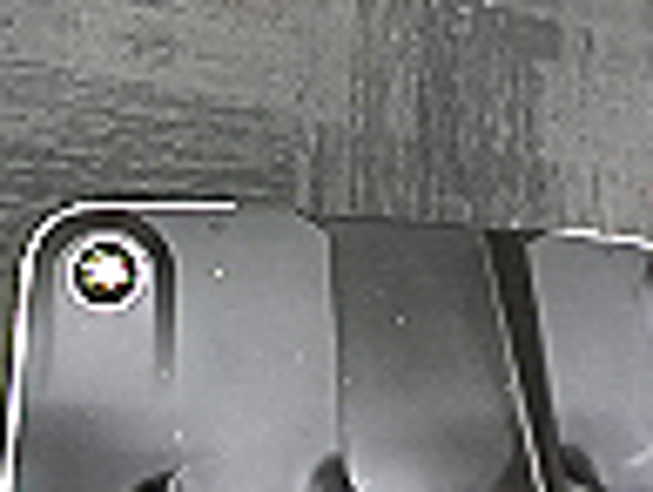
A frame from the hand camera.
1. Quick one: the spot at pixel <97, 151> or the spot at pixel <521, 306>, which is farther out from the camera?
spot at pixel <97, 151>
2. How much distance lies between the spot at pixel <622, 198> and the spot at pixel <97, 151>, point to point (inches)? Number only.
31.2
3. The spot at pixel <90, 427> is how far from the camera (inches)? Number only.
14.7
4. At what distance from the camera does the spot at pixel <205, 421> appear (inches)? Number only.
15.9
